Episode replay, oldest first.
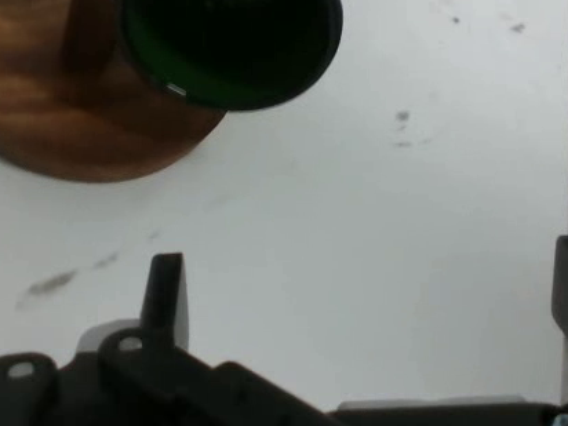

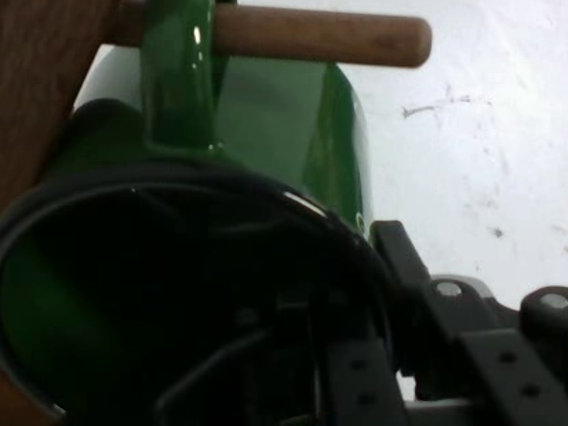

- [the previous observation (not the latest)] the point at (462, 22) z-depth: 52.7 cm
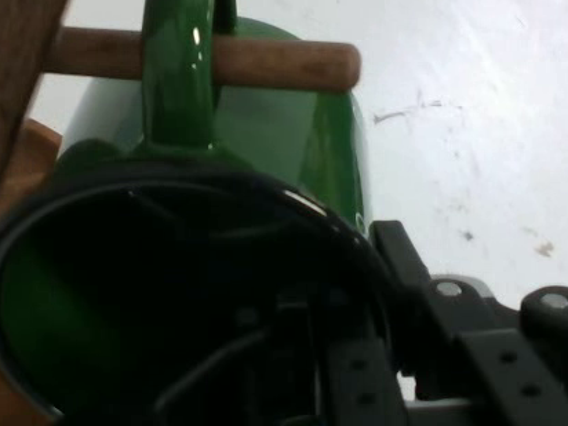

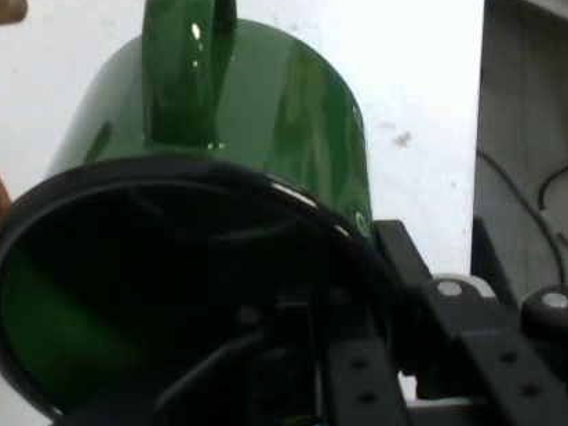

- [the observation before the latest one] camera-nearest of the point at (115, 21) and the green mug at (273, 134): the green mug at (273, 134)
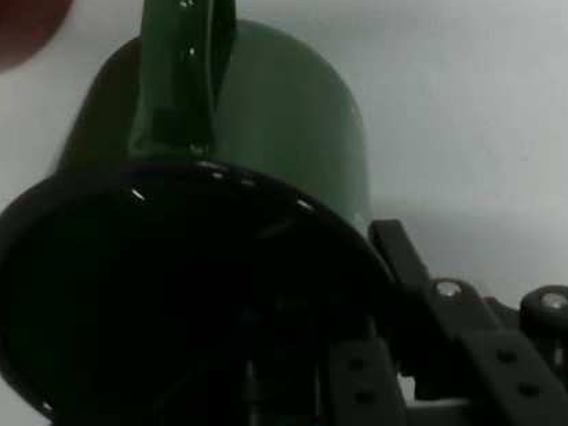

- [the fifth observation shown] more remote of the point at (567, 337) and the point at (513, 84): the point at (513, 84)
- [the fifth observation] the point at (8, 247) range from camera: 15.3 cm
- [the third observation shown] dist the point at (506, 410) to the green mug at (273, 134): 7.2 cm
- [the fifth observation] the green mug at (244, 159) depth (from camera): 14.6 cm
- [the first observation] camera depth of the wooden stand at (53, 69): 38.0 cm
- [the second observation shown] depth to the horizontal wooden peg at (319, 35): 14.7 cm
